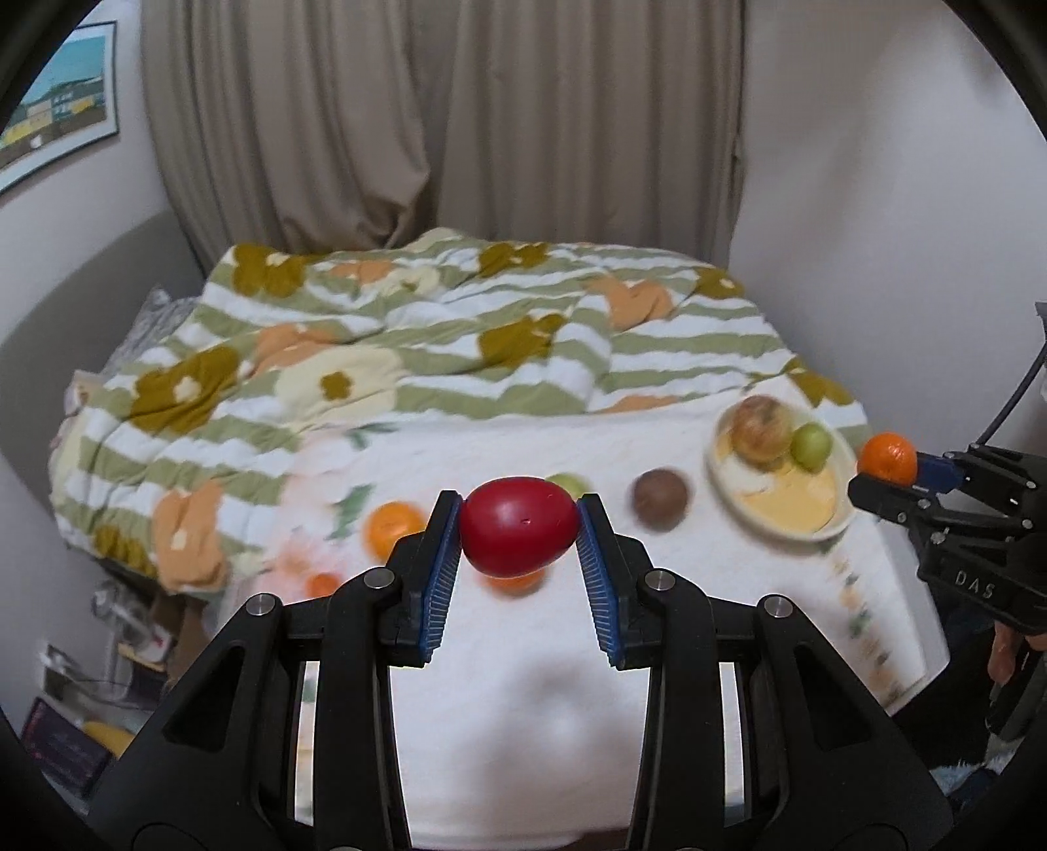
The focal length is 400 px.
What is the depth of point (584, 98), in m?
1.036
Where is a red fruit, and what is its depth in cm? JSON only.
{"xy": [517, 524], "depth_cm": 10.4}
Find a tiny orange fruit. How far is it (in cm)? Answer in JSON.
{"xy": [390, 521], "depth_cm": 30.5}
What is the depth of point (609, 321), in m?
0.903
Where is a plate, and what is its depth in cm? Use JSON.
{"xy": [841, 462], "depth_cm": 36.1}
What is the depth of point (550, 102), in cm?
107.9
